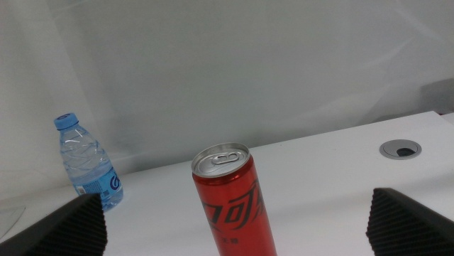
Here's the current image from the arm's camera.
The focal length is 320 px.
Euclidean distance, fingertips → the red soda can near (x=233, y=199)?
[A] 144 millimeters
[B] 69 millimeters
A
